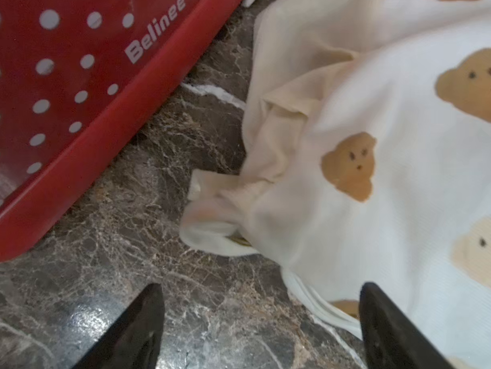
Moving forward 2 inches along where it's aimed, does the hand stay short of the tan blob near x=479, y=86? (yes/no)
yes

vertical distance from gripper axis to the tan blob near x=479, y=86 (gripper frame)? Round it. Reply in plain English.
The up/down offset of the tan blob near x=479, y=86 from the tool axis, in the gripper's own frame, is 2 inches up.

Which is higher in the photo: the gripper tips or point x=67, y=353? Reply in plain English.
The gripper tips are higher in the photo.

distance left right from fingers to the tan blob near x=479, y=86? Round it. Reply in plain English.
The left-right offset of the tan blob near x=479, y=86 with respect to the end effector is 4 inches to the right.

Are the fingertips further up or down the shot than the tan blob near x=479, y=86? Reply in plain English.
The fingertips are further down in the shot.

